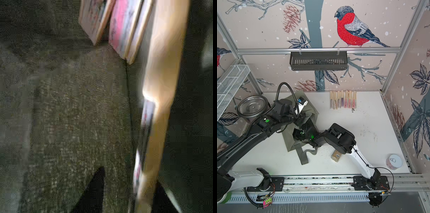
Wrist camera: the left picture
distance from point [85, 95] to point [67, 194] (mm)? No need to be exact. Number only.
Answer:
78
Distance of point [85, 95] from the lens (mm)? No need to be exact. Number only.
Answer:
126
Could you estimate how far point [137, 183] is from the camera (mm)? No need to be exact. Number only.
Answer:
79
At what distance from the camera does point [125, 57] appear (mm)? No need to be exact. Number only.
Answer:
142
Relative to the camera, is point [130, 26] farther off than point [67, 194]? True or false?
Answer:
True
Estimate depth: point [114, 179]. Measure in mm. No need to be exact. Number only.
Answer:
107
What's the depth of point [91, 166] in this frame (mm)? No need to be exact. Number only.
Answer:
106
